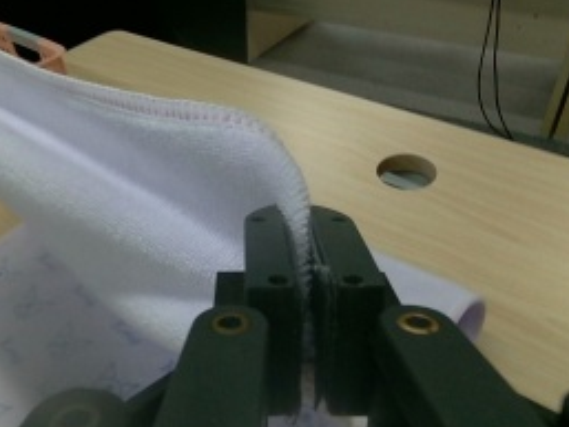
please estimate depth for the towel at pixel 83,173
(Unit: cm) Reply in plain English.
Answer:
In this image, the depth of the towel at pixel 83,173 is roughly 13 centimetres.
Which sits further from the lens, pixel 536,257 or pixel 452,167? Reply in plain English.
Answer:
From the camera's viewpoint, the farther of pixel 452,167 and pixel 536,257 is pixel 452,167.
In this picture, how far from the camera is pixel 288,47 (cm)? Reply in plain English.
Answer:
Relative to the camera, pixel 288,47 sits at a depth of 206 centimetres.
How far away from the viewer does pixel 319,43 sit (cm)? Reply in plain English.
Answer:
By my estimate, pixel 319,43 is 205 centimetres from the camera.
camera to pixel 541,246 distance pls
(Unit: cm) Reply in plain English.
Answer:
From the lens, pixel 541,246 is about 35 centimetres away.
